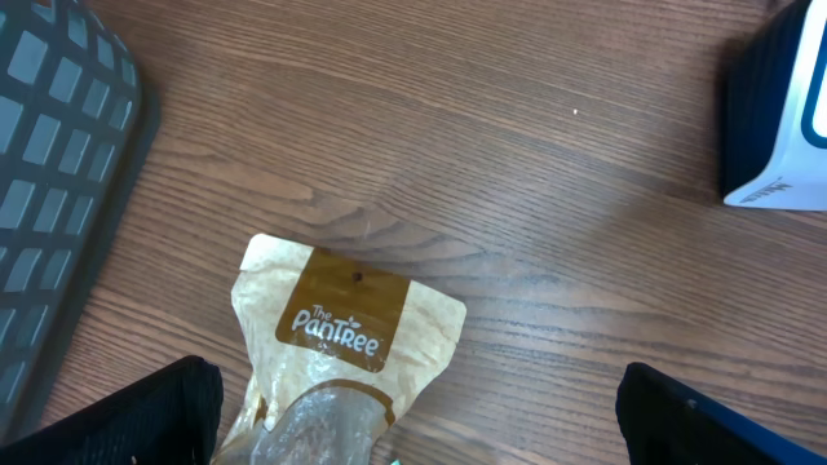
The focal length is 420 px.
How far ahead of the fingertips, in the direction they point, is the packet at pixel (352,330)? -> Estimated 13.0 centimeters.
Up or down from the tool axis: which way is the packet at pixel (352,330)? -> The gripper should go down.
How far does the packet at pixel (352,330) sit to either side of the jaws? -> Should be 3.7 centimeters left.
